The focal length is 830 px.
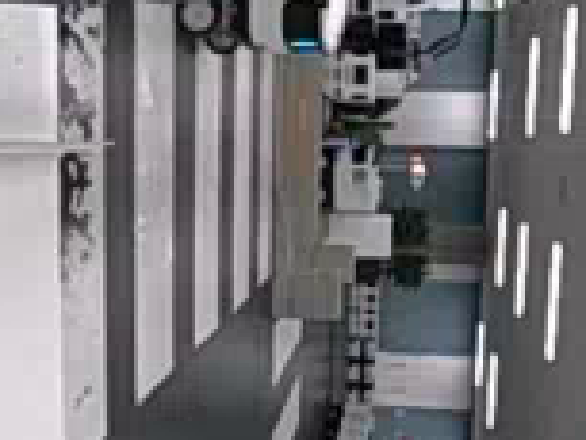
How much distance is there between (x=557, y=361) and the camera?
8.033 meters

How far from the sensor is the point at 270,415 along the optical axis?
6881 millimetres

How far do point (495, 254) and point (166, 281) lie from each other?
9.103m

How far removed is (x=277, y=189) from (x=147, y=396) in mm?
3442

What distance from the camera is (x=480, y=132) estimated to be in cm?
1245.2

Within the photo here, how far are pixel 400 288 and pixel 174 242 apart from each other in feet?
31.724

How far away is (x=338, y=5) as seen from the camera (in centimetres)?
377.3

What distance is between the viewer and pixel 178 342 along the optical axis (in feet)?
12.650

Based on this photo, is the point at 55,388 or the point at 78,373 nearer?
the point at 55,388

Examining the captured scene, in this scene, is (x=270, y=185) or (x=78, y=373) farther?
(x=270, y=185)

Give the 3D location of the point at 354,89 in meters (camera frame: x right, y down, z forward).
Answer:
(0.679, -1.440, 9.356)

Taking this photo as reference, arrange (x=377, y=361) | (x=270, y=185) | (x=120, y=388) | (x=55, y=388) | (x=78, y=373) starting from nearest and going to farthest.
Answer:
(x=55, y=388)
(x=78, y=373)
(x=120, y=388)
(x=270, y=185)
(x=377, y=361)

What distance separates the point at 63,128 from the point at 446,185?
418.92 inches

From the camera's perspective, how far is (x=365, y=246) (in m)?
10.949

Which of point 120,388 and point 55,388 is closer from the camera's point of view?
point 55,388

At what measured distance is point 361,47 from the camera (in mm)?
9180

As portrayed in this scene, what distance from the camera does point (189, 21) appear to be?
3.669m

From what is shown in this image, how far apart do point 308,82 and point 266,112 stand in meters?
1.697

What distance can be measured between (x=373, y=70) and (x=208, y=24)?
5.840 m

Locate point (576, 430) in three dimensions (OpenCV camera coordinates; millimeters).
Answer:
(2497, 1865, 7250)

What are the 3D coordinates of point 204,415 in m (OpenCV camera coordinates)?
(-0.476, 1.059, 4.439)

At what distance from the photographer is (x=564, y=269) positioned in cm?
808.6

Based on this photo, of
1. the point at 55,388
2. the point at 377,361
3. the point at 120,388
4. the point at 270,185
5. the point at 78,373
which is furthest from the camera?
the point at 377,361
